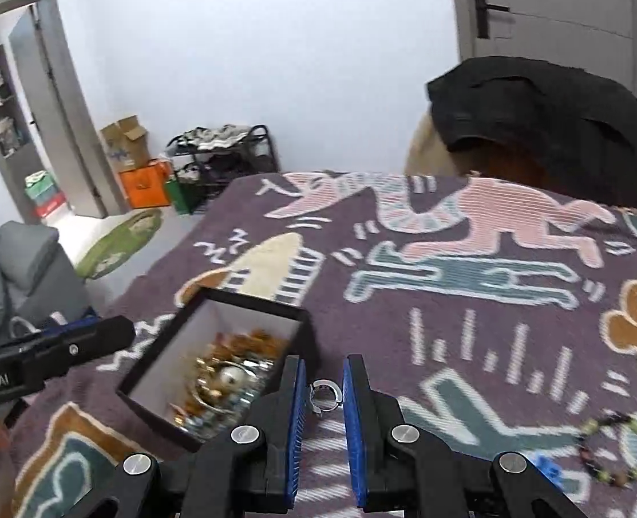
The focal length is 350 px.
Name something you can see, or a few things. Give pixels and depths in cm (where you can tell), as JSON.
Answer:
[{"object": "box", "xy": [155, 401], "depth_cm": 23.5}, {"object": "dark bead bracelet", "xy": [613, 447]}, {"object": "small silver ring", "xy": [323, 394]}]

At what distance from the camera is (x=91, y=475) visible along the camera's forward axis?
200 millimetres

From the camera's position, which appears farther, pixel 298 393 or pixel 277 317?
pixel 277 317

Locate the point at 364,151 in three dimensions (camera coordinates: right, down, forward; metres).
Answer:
(0.236, -0.558, 1.766)

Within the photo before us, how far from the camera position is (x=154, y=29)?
65.08 inches

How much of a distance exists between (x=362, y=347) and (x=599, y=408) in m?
0.202

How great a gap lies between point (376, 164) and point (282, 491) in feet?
6.011

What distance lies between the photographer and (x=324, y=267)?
0.368 metres

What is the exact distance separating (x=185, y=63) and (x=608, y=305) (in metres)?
2.210

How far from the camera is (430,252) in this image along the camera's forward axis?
1.180 feet

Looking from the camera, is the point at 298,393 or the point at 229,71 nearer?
the point at 298,393

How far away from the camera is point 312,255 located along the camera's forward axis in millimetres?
388

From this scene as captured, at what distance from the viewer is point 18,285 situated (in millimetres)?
1098

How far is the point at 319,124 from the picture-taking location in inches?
69.06

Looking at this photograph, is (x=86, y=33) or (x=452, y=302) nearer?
(x=452, y=302)

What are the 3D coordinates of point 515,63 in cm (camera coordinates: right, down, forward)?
(36.4, -36.9, 50.9)

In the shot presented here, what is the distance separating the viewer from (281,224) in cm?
45.2

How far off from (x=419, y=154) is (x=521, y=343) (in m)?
0.436
